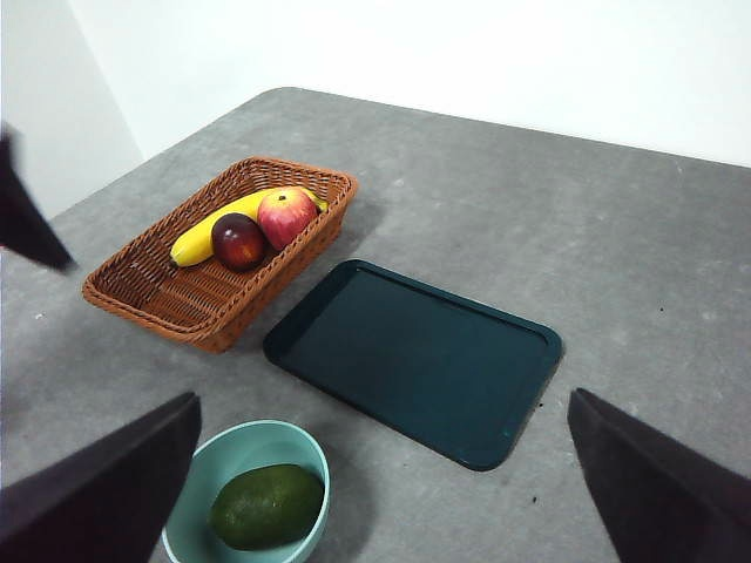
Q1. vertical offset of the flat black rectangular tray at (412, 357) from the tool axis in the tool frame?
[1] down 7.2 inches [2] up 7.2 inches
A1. 1

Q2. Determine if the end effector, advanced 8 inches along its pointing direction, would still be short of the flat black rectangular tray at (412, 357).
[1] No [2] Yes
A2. 2

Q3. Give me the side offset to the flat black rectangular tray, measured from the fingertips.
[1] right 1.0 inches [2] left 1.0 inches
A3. 1

